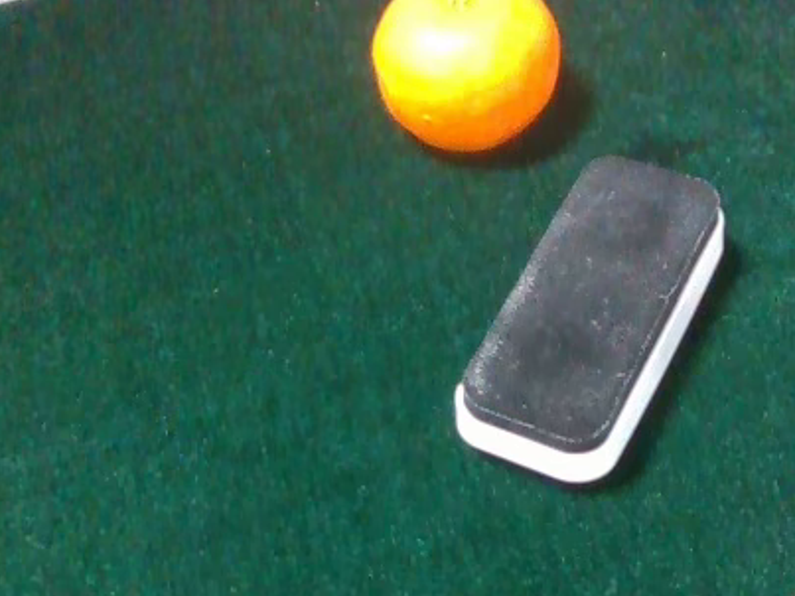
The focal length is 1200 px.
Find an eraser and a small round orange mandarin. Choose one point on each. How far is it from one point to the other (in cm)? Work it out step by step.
Eraser: at (571, 362), depth ≈ 40.9 cm
Small round orange mandarin: at (466, 64), depth ≈ 46.7 cm
Gap in the image plane ≈ 12.5 cm
Depth gap = 46.7 - 40.9 = 5.8 cm
Distance = sqrt(gap in the image plane^2 + depth gap^2) = sqrt(12.5^2 + 5.8^2) = 13.8 cm
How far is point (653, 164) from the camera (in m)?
0.451
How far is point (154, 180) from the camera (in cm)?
51.6
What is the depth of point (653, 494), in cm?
41.1
